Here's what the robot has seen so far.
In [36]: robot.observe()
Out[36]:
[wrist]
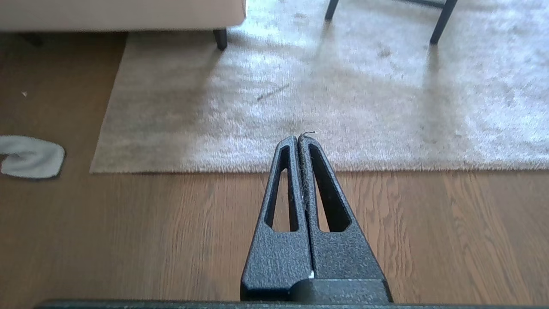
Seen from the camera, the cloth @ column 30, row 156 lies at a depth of 74.9 cm.
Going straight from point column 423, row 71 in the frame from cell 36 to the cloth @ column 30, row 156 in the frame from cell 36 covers 118.8 cm.
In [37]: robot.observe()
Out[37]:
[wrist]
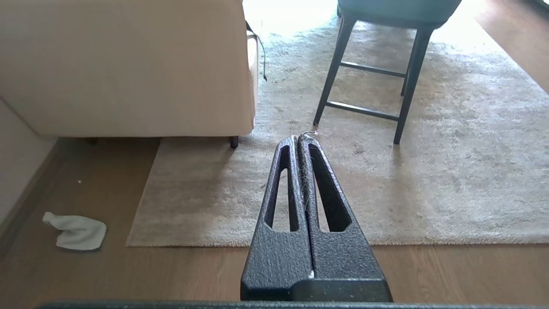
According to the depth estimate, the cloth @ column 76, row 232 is 94.5 cm from the camera.
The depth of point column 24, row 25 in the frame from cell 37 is 73.4 cm.
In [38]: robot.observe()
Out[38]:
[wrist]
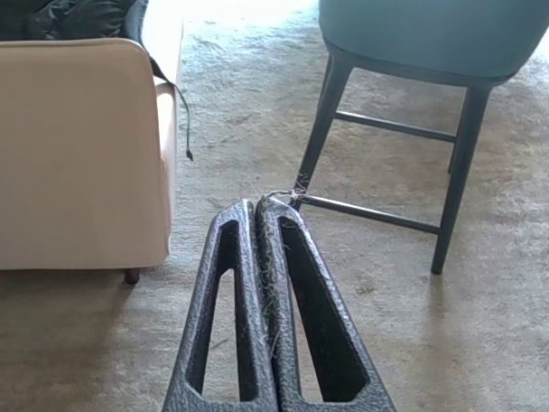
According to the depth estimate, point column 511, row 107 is 187.0 cm from the camera.
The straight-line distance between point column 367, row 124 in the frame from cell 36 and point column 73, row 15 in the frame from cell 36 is 86.4 cm.
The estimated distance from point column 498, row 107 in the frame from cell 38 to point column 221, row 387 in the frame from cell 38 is 124.3 cm.
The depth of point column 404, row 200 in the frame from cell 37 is 104.7 cm.
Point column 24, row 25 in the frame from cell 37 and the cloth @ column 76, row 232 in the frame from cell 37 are 64.4 cm apart.
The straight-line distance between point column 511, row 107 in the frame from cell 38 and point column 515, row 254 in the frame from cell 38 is 58.5 cm.
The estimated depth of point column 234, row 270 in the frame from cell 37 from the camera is 90.1 cm.
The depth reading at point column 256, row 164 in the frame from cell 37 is 115.8 cm.
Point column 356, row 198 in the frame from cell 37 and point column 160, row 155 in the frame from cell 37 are 83.3 cm apart.
